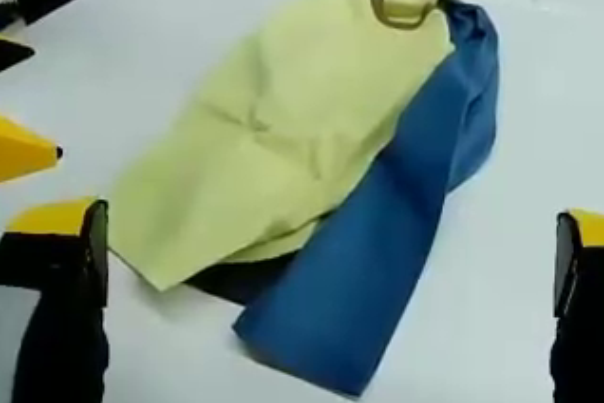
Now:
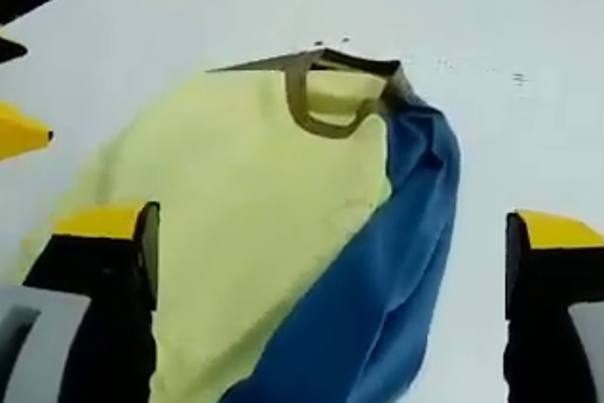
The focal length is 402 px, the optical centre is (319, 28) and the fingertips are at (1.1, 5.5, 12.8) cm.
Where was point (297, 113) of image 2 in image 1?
[379, 15]
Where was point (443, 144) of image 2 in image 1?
[485, 22]
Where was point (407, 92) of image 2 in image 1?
out of view
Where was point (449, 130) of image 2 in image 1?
[488, 17]
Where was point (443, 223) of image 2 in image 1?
[489, 69]
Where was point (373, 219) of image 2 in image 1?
[435, 73]
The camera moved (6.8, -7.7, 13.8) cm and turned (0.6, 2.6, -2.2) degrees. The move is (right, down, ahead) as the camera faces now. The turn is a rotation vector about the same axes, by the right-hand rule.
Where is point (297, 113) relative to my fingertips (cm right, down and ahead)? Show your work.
Same point in image 1: (379, 15)
Lens distortion: small
Corrected for the turn = (379, 15) rotated by (-0.6, -2.6, 2.2) degrees = (361, 21)
Parallax in y = 21 - 113 = -92 px
Pixels from centre = 21 - 28 = -7 px
Depth = (focal length * move down - pixels from centre * move ahead) / parallax = (402 * (-7.7) - (-7) * 13.8) / (-92) = (-3095.4 - (-96.6)) / (-92) = -2998.8 / (-92) = 32.6 cm
Right of the camera = (x - centre x) * depth / focal length = (297 - 319) * 32.6 / 402 = -1.8 cm
Down from the camera = (y - centre y) * depth / focal length = (113 - 28) * 32.6 / 402 = 6.9 cm
From the fingertips = (right, down, depth) - fingertips = (-1.8, 6.9, 32.6) - (1.1, 5.5, 12.8) = (-2.9, 1.4, 19.8) cm
Would closing now pinch that exact spot? no
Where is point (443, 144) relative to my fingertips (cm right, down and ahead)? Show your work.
Same point in image 1: (485, 22)
Lens distortion: small
Corrected for the turn = (485, 22) rotated by (-0.6, -2.6, 2.2) degrees = (464, 32)
Parallax in y = 32 - 144 = -112 px
Pixels from centre = 32 - 28 = 4 px
Depth = (focal length * move down - pixels from centre * move ahead) / parallax = (402 * (-7.7) - 4 * 13.8) / (-112) = (-3095.4 - 55.2) / (-112) = -3150.6 / (-112) = 28.1 cm
Right of the camera ≈ 9.3 cm
Down from the camera ≈ 8.7 cm
From the fingertips = (right, down, depth) - fingertips = (9.3, 8.7, 28.1) - (1.1, 5.5, 12.8) = (8.2, 3.2, 15.3) cm
Would closing now pinch that exact spot? no
